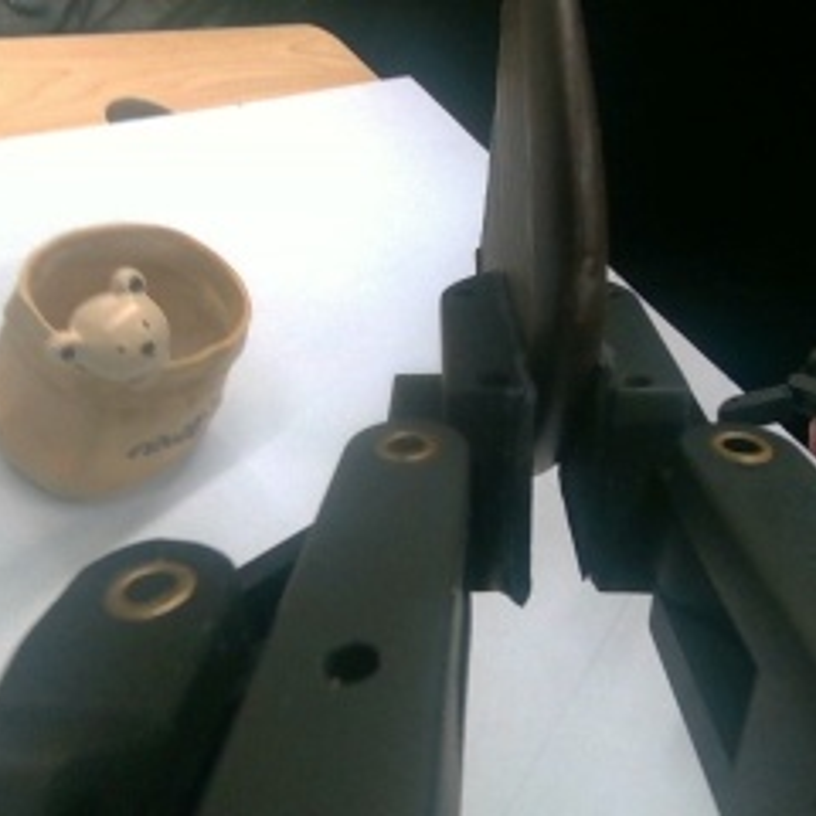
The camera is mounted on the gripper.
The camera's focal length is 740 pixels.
- Okay, and how long is the small tan pouch-shaped holder? A rough figure will do. Say it as you would aloud.
- ten centimetres
